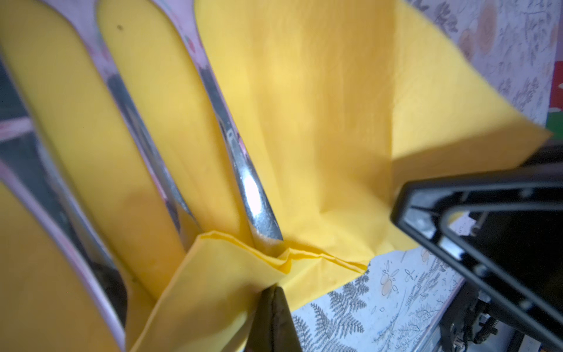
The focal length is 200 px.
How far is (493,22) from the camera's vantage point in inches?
6.70

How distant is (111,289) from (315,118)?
0.299ft

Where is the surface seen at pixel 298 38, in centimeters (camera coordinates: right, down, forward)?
(1.0, -5.2, 7.4)

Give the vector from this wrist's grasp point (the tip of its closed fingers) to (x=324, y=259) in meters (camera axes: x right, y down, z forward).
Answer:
(0.028, -0.013, 0.012)

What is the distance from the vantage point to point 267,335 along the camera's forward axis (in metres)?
0.07

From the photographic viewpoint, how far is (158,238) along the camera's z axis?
69 millimetres

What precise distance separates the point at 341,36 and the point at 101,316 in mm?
124

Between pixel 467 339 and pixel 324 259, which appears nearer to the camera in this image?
pixel 324 259

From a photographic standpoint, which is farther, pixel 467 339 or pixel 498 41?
pixel 467 339

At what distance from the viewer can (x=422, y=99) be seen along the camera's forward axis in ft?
0.23

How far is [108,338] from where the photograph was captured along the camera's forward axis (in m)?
0.07

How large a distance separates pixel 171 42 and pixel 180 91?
0.01 meters

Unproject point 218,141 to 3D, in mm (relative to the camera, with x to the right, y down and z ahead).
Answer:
(-20, -15, 72)

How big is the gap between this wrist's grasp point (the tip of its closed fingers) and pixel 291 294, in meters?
0.01

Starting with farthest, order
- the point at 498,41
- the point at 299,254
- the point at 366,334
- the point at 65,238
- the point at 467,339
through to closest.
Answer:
the point at 467,339
the point at 498,41
the point at 366,334
the point at 299,254
the point at 65,238

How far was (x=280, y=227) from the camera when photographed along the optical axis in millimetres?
91

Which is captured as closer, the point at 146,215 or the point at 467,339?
the point at 146,215

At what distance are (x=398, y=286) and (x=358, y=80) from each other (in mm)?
167

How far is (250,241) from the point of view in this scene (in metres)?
0.09

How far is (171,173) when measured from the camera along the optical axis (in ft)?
0.22

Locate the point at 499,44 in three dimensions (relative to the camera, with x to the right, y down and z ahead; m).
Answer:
(0.208, -0.121, 0.182)

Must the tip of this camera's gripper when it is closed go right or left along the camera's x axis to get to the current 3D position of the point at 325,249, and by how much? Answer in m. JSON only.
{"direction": "right", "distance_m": 0.029}

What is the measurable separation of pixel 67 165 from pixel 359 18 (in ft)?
0.34

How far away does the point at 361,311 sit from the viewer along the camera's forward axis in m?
0.14

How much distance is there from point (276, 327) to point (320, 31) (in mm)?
102

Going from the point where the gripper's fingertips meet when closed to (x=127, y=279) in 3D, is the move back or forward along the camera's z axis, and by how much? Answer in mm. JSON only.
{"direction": "back", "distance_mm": 28}

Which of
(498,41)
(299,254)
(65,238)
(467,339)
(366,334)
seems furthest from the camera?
(467,339)
